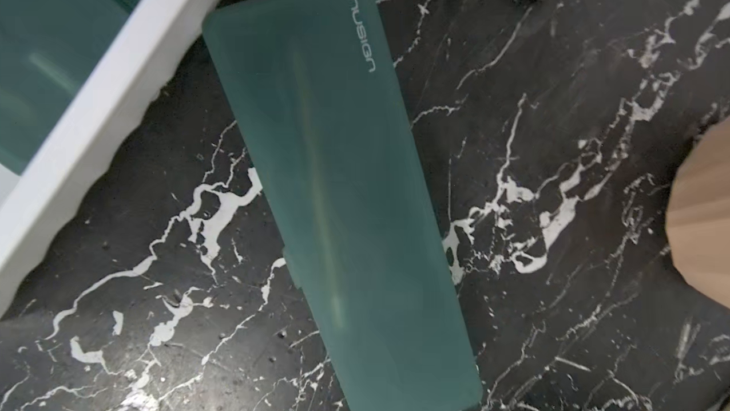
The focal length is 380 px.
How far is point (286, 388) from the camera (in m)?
0.20
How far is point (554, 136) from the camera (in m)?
0.21
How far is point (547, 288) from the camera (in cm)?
22.7
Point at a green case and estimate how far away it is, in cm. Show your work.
Pixel: (298, 44)
Opposite edges: (281, 233), (426, 189)
Apparent size = sqrt((426 - 281)^2 + (233 - 189)^2) = 152 px
True size: about 6.5 cm
Distance = focal length * true size / apparent size = 380 * 6.5 / 152 = 16.2 cm
